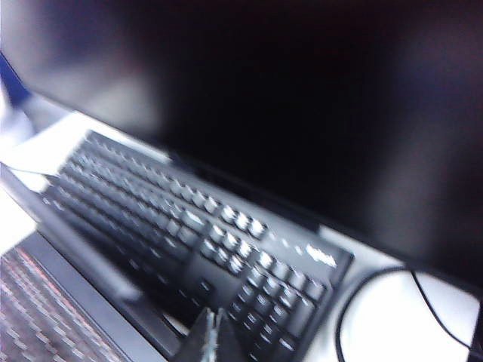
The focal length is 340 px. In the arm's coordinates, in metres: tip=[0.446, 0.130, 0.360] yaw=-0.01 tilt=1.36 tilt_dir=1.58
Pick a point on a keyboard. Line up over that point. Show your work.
Keyboard: at (189, 241)
Going straight down, the gripper lands: below the picture
Error right in the picture ≈ -0.083 m
Error up in the picture ≈ 0.195 m
Picture right, in the arm's axes = (cos(yaw), sin(yaw)) = (cos(-0.01), sin(-0.01)) = (1.000, -0.010)
Picture up, in the arm's axes = (-sin(yaw), cos(yaw)) = (0.010, 1.000)
Move = error right · picture right + error up · picture up = -0.083 · (1.000, -0.010) + 0.195 · (0.010, 1.000) = (-0.081, 0.196) m
Target = tip + move = (0.446, 0.130) + (-0.081, 0.196) = (0.365, 0.326) m
Length of the move = √((-0.081)² + 0.196²) = 0.212 m
Lined up to begin with (within 0.02 m)? 0.212 ≥ 0.02, so no
